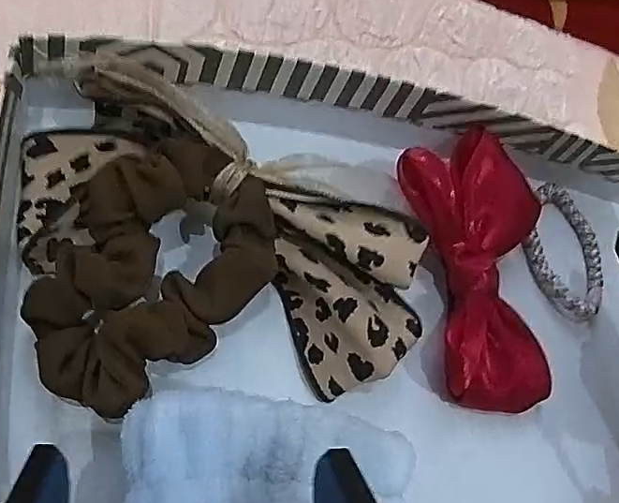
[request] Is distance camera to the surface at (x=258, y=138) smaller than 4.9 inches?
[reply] no
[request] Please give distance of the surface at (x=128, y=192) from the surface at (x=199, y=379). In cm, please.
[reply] approx. 5.8 centimeters
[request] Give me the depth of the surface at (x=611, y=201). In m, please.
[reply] approx. 0.287 meters
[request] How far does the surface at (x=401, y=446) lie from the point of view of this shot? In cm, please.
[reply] approx. 14.9 centimeters
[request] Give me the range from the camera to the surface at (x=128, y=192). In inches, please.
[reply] approx. 6.0 inches
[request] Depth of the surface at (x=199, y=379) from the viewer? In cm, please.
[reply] approx. 16.3 centimeters
